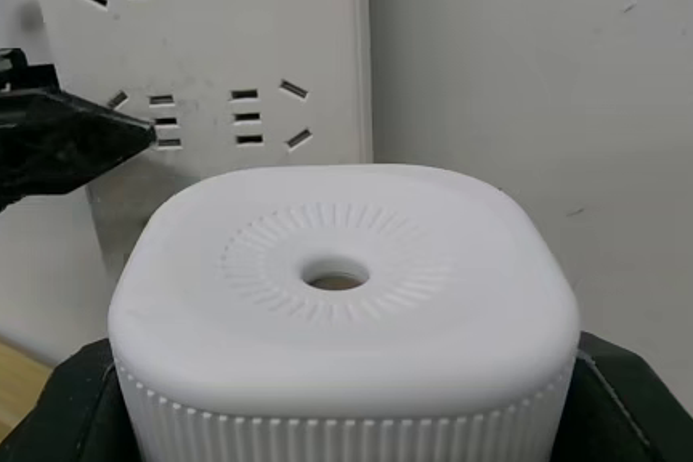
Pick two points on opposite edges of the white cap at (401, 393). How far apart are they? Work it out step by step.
Physical size ≈ 5.0 cm
Edges: (124, 393), (565, 393)
Apparent size = 565 - 124 = 441 px
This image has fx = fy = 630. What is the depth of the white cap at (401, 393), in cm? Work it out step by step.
Distance from the camera = focal length × physical size / apparent size = 630 × 5.0 / 441 = 7.1 cm
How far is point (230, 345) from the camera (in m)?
0.07
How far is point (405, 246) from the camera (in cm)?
8.4
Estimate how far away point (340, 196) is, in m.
0.10
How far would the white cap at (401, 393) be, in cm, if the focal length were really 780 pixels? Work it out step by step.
Distance from the camera = focal length × physical size / apparent size = 780 × 5.0 / 441 = 8.8 cm
